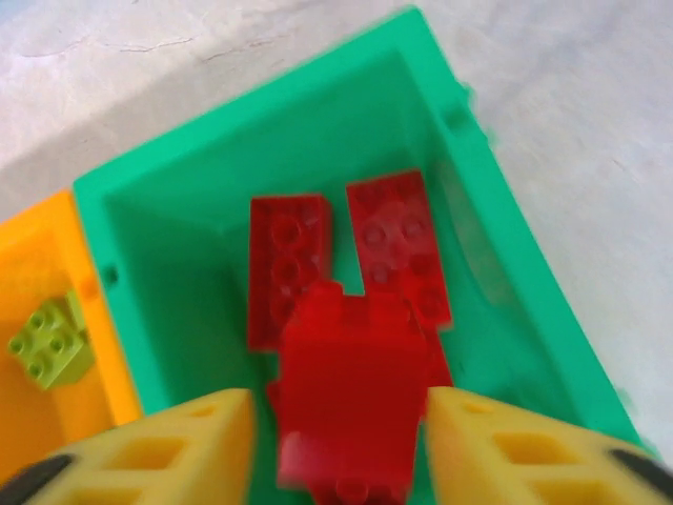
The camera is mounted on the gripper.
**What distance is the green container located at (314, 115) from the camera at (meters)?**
Approx. 0.130 meters.

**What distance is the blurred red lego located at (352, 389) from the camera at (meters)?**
Approx. 0.092 meters.

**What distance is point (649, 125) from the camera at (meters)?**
Approx. 0.170 meters.

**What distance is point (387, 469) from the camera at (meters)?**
Approx. 0.092 meters.

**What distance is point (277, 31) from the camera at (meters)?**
Approx. 0.207 meters.

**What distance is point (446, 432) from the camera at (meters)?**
Approx. 0.082 meters.

